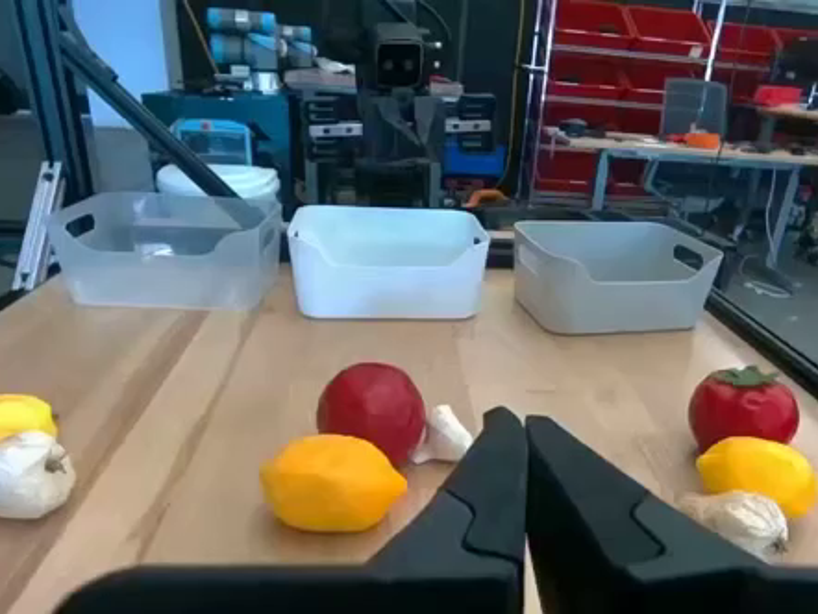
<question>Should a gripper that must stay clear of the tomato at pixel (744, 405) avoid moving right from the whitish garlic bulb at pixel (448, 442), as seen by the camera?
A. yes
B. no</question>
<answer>A. yes</answer>
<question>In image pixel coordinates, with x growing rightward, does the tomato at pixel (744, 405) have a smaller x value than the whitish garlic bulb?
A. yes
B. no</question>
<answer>B. no</answer>
